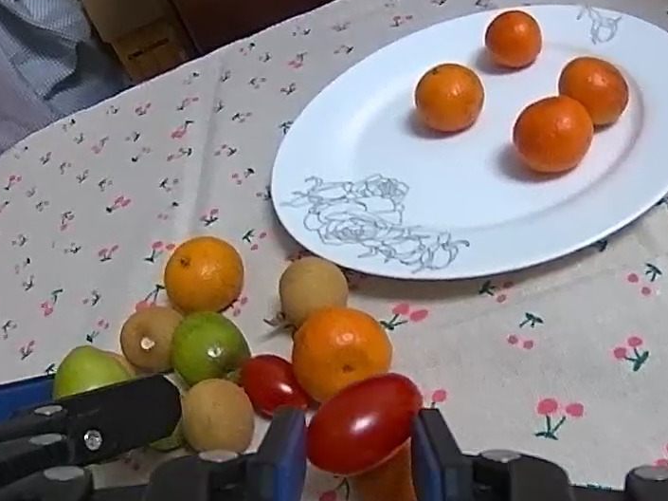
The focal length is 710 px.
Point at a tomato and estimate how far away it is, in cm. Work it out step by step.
Position in the image: (355, 432)
Edges: (336, 394), (390, 454)
Apparent span = √((390 - 336)² + (454 - 394)²) = 81 px
Actual span ≈ 1.7 cm
Distance from the camera = focal length · actual span / apparent span = 710 · 1.7 / 81 = 14.9 cm
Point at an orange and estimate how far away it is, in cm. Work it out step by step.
Position in the image: (340, 346)
Edges: (293, 368), (382, 327)
Apparent span = √((382 - 293)² + (368 - 327)²) = 98 px
Actual span ≈ 3.2 cm
Distance from the camera = focal length · actual span / apparent span = 710 · 3.2 / 98 = 23.2 cm
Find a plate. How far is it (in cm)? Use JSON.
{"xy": [382, 196], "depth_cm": 31.0}
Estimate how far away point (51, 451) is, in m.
0.13
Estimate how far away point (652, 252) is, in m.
0.24
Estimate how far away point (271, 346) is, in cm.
27.3
